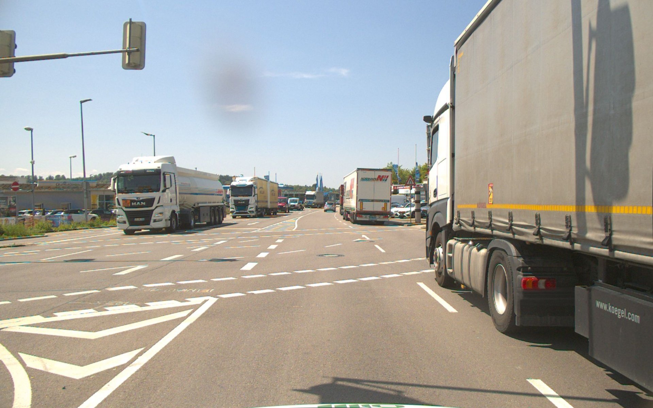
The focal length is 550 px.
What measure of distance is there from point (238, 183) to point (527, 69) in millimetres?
50529

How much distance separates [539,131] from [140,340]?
4.74m

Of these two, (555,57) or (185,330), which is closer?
(555,57)

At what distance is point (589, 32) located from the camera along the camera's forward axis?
454cm

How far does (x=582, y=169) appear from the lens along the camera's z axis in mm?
4578

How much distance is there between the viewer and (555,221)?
17.0 feet

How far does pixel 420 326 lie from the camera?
22.4ft

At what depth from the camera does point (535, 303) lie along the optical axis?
5687 mm

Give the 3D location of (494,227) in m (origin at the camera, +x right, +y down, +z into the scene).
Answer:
(2.13, 0.33, 7.20)

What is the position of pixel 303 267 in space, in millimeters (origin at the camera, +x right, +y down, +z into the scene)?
(-670, 1506, 13074)

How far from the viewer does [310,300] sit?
856 cm

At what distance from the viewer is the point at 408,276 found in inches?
445

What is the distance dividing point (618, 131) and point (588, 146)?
48 cm

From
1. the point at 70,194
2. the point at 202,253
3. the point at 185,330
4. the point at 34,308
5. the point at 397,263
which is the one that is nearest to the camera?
the point at 185,330

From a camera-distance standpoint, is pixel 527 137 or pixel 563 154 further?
pixel 527 137

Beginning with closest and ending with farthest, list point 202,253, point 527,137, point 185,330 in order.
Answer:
point 527,137
point 185,330
point 202,253

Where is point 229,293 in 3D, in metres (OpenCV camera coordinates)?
(-1.70, 1.48, 9.12)

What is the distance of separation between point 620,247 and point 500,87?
314 cm

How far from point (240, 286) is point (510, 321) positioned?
510 centimetres

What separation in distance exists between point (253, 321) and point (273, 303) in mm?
1144

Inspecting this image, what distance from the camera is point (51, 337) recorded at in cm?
601

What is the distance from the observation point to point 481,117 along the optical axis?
24.9 feet

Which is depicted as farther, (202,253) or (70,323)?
(202,253)
